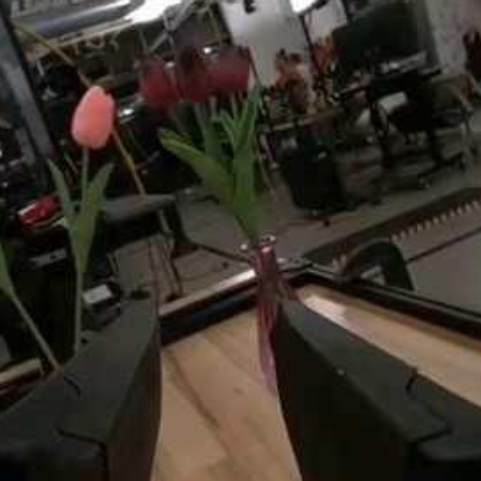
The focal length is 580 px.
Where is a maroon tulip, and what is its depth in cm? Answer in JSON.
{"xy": [156, 78], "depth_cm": 49.1}
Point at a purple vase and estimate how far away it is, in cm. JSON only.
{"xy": [266, 269], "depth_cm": 52.8}
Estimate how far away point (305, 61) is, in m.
5.267
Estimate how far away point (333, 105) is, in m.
4.966
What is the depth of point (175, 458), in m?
0.496
